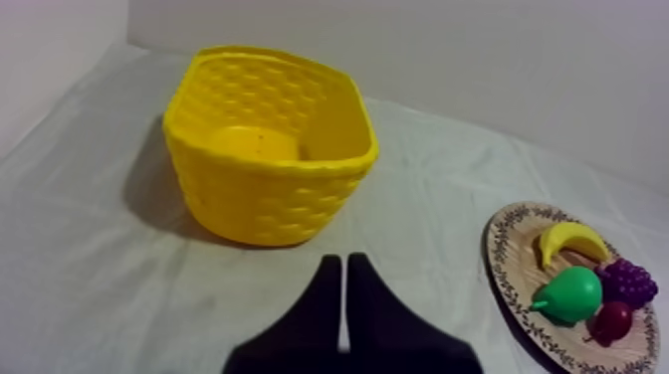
(1) Check whether the distance from the camera to the point at 509,288 exceeds 300 millimetres.
Solution: yes
(2) Work out how far the point at 311,50 is from the point at 258,109.
Solution: ~217 millimetres
(3) Calculate the distance from the point at 254,95 to the point at 373,34.
Solution: ~275 millimetres
(4) Tell me the distance from the camera to the point at 80,212.
Solution: ~327 millimetres
(5) Guess how far the point at 373,34 is from the lens.
Solution: ~637 millimetres
(6) Depth-wise, which is further back, the point at 311,50 or the point at 258,109?
Solution: the point at 311,50
(7) Okay, the point at 254,95 versus the point at 278,22: which one's closer to the camera?
Solution: the point at 254,95
